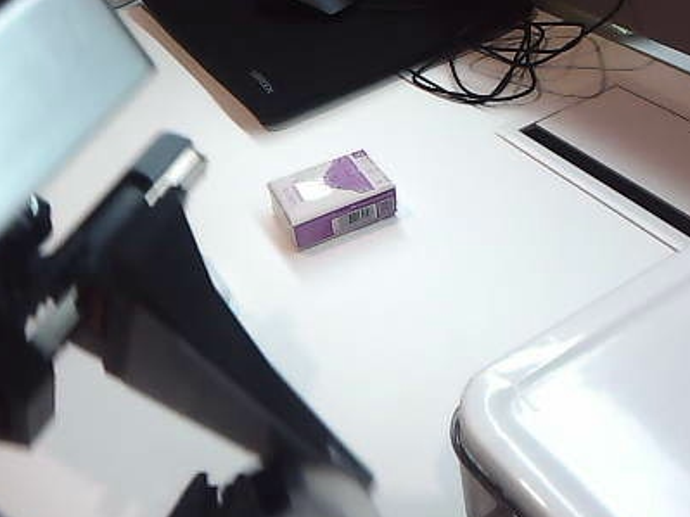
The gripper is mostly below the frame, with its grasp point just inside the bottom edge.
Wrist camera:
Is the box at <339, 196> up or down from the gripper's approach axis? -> Down
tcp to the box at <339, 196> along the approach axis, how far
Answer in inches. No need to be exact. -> 15 in
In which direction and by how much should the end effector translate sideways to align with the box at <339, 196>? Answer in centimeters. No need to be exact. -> Right 3 cm
